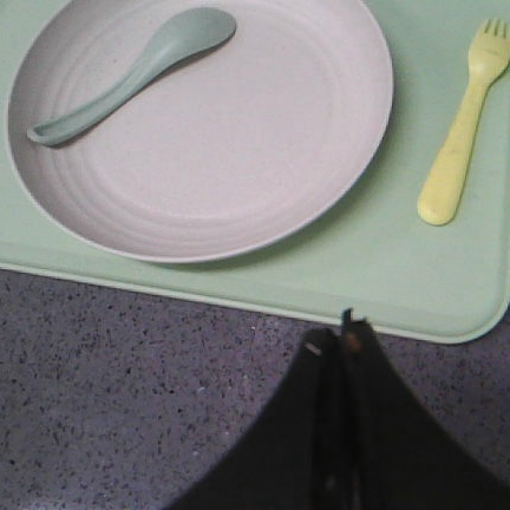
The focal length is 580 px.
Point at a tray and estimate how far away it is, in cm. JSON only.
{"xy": [424, 282], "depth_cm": 31.4}
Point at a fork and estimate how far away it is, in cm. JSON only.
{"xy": [490, 50], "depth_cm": 36.9}
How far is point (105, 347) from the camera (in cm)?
30.9
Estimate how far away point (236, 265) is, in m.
0.323
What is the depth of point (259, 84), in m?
0.373
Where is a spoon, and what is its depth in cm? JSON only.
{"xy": [196, 31], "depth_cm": 37.6}
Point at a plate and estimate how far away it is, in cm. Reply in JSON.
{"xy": [252, 138], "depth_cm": 35.6}
